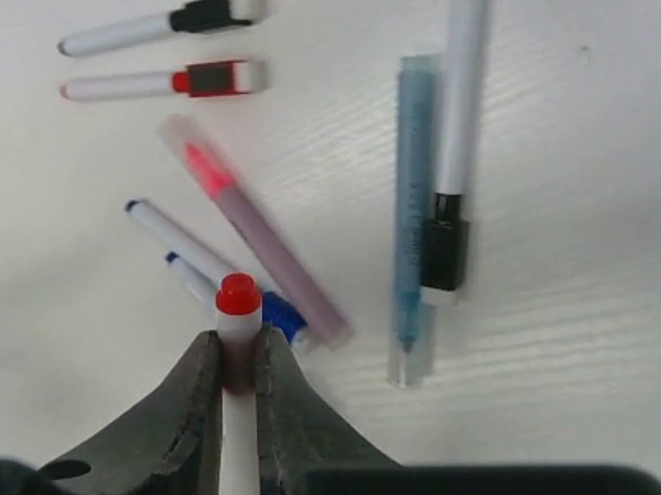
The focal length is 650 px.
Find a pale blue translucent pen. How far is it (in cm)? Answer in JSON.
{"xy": [417, 78], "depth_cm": 21.4}
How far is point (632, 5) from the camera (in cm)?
18.1
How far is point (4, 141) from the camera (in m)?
0.352
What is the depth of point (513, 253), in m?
0.217
